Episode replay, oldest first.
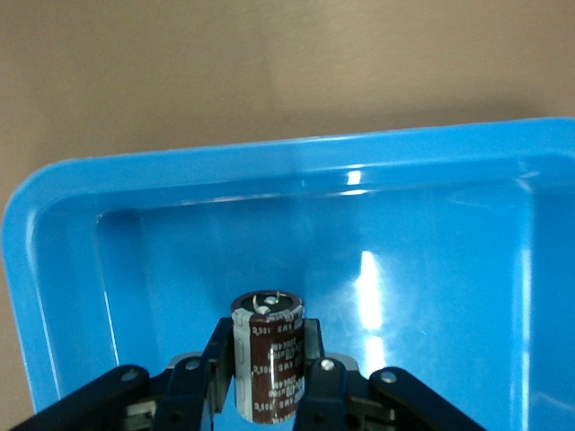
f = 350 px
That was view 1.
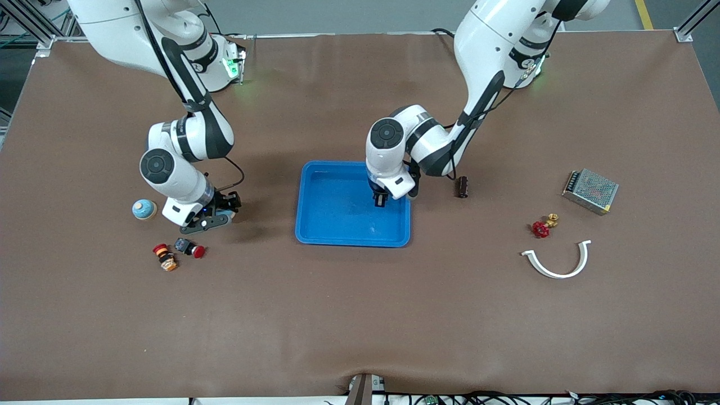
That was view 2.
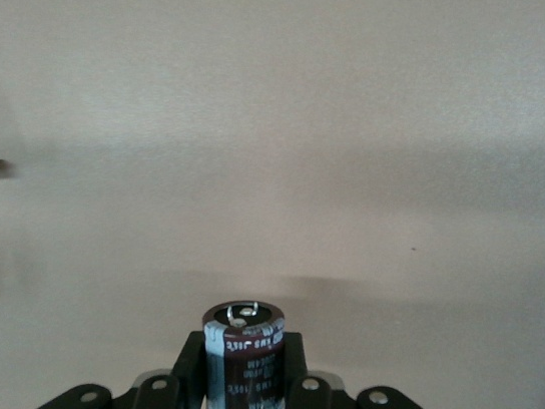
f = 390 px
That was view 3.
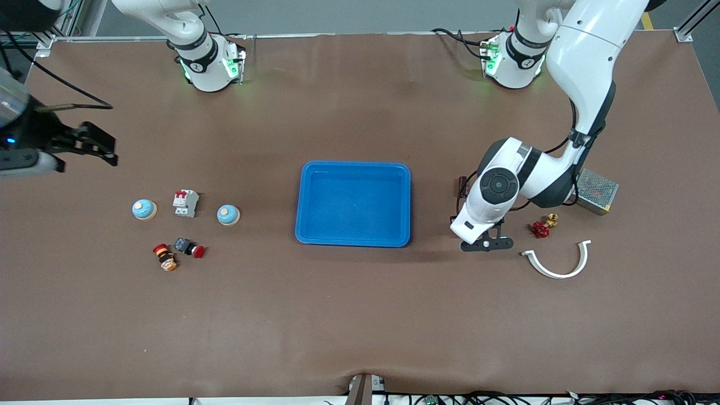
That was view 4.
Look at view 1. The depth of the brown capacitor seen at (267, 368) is 13.4 centimeters.
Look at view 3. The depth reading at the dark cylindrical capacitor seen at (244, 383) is 13.2 centimeters.
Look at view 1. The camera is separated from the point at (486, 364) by 18.2 centimeters.
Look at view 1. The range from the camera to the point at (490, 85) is 16.3 centimeters.
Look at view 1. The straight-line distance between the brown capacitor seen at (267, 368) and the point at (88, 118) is 14.3 centimeters.
